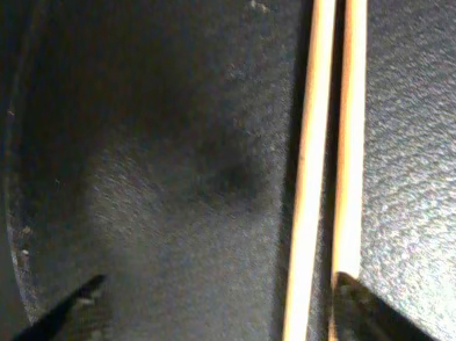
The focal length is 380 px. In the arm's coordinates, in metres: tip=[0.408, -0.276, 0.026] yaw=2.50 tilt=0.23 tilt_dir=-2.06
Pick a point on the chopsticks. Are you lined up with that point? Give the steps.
Chopsticks: pixel (317, 125)
Spot straight below the gripper: (225, 245)
Error right in the picture ≈ 0.026 m
Error up in the picture ≈ 0.040 m
Picture right, in the arm's axes = (cos(yaw), sin(yaw)) = (cos(2.50), sin(2.50)) = (-0.801, 0.598)
Picture up, in the arm's axes = (-sin(yaw), cos(yaw)) = (-0.598, -0.801)
Move = error right × picture right + error up × picture up = 0.026 × (-0.801, 0.598) + 0.040 × (-0.598, -0.801) = (-0.045, -0.016) m
New position = tip + move = (0.408, -0.276) + (-0.045, -0.016) = (0.363, -0.292) m
Distance to move = √((-0.045)² + (-0.016)²) = 0.048 m
Lined up (within 0.02 m)? 0.048 ≥ 0.02, so no
